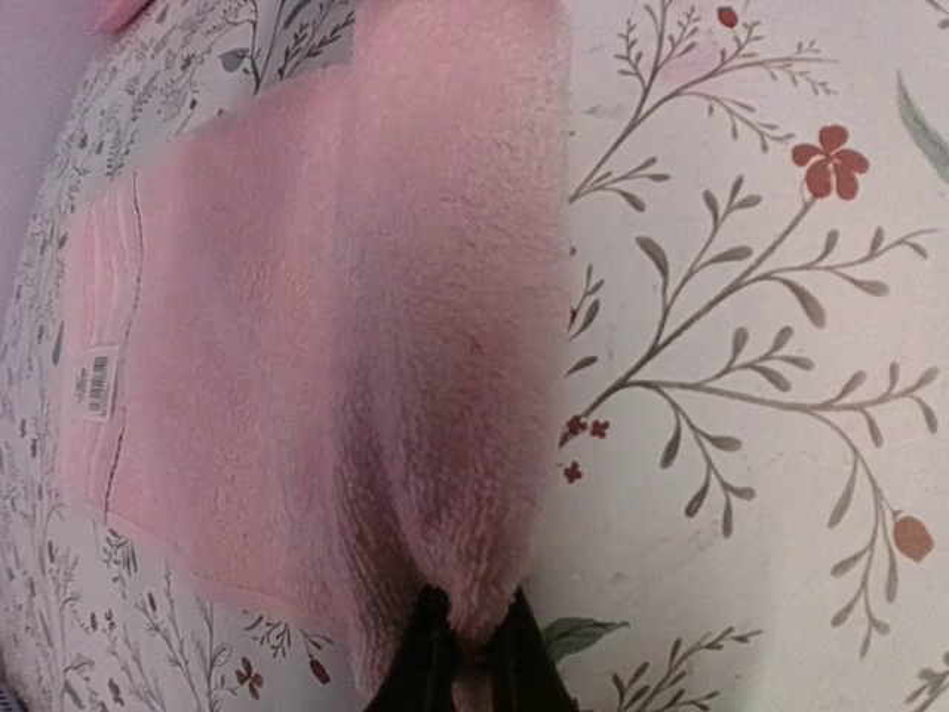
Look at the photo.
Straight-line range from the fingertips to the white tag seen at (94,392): 7.4 in.
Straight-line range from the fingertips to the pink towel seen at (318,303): 3.0 in.
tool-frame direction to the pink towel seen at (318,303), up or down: Up.
